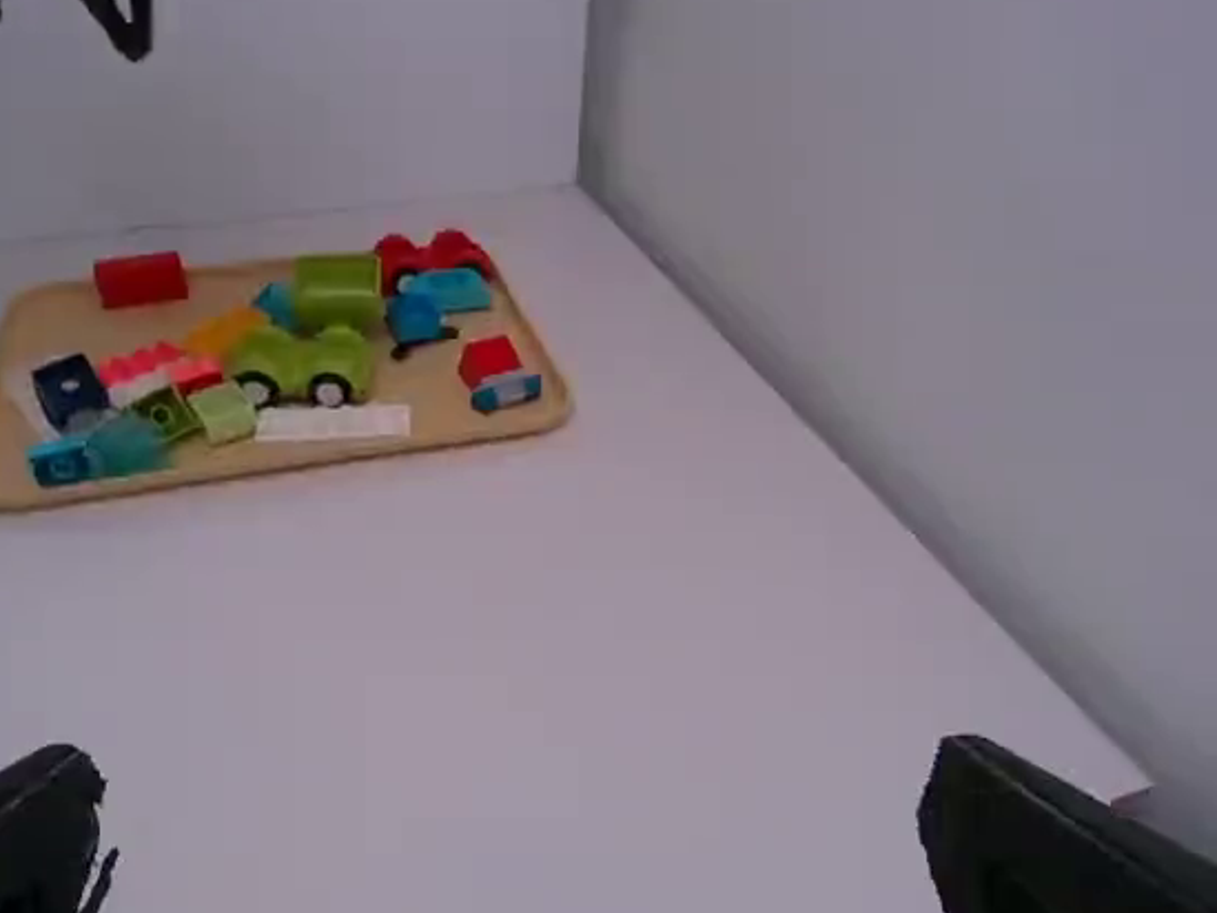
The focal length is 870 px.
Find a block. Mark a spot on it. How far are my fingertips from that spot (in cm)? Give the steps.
Where the fingertips would meet: at (516, 791), depth ≈ 9.5 cm
Block: at (225, 408), depth ≈ 53.8 cm
Ahead = object depth - fingertip depth = 53.8 - 9.5 = 44.3 cm
Right of the fingertips ≈ -17.7 cm
Down from the fingertips ≈ -7.5 cm
Total distance = √(ahead² + right² + down²) = √(44.3² + (-17.7)² + (-7.5)²) = 48.3 cm
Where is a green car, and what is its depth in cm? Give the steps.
Pixel: (326, 368)
Edges: (227, 368), (373, 364)
Apparent span = √((373 - 227)² + (368 - 364)²) = 146 px
Physical span ≈ 9.4 cm
Distance = focal length × physical span / apparent span = 870 × 9.4 / 146 = 56.0 cm
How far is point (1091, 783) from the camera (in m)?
0.39
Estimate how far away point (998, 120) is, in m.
0.44
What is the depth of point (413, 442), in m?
0.55
